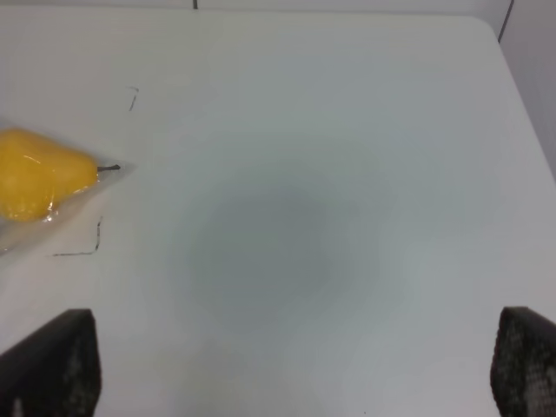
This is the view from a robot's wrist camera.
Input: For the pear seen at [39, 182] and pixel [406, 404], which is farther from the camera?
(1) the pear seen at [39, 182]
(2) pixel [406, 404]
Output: (1) the pear seen at [39, 182]
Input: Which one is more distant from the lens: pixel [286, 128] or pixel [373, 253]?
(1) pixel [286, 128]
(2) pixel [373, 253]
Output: (1) pixel [286, 128]
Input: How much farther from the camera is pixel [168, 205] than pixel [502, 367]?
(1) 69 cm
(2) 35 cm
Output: (2) 35 cm
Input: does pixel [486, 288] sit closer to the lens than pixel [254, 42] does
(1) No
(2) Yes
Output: (2) Yes
